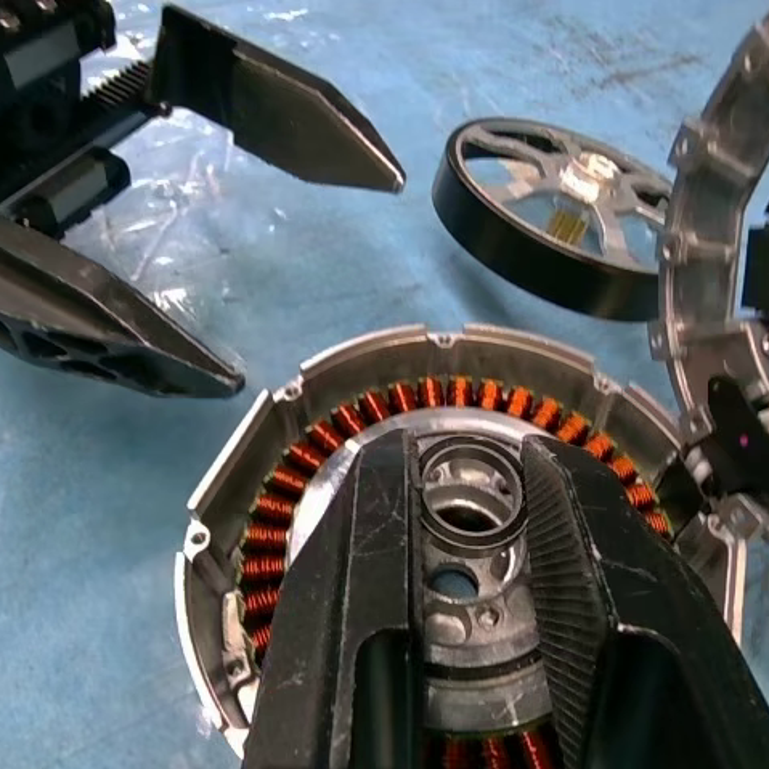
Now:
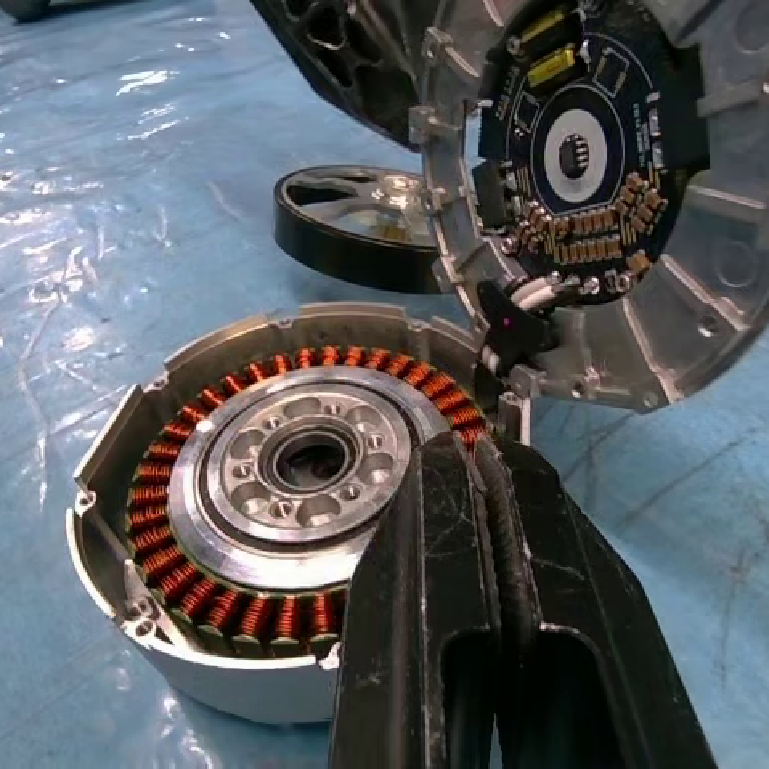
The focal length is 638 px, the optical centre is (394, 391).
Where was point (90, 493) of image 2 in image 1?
[203, 529]
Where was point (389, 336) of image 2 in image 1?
[563, 383]
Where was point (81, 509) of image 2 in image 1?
[192, 549]
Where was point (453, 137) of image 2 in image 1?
[741, 182]
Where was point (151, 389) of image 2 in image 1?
[282, 398]
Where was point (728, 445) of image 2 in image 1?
out of view
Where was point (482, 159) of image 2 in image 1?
out of view
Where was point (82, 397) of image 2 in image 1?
hidden
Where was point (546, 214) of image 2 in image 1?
out of view
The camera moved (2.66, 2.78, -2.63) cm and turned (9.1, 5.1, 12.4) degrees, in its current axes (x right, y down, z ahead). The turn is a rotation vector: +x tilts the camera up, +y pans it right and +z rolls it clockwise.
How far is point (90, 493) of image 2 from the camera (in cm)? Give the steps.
Same point in image 1: (203, 529)
Lens distortion: small
With the camera's turn undone = (203, 529) rotated by (-9.1, -5.1, -12.4) degrees = (176, 694)
Parallax in y = 694 − 493 = 201 px
Pixels from centre = 694 − 391 = 303 px
Depth = (focal length × move down − pixels from centre × move ahead) ÷ parallax = (638 × 2.78 − 303 × (-2.63)) ÷ 201 = (1773.64 − (-796.89)) ÷ 201 = 2570.53 ÷ 201 = 12.8 cm
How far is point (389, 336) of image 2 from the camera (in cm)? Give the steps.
Same point in image 1: (563, 383)
Lens distortion: small
With the camera's turn undone = (563, 383) rotated by (-9.1, -5.1, -12.4) degrees = (510, 454)
Parallax in x = 510 − 389 = 121 px
Pixels from centre = 510 − 394 = 116 px
Depth = (focal length × move right − pixels from centre × move ahead) ÷ parallax = (638 × 2.66 − 116 × (-2.63)) ÷ 121 = (1697.08 − (-305.08)) ÷ 121 = 2002.16 ÷ 121 = 16.5 cm
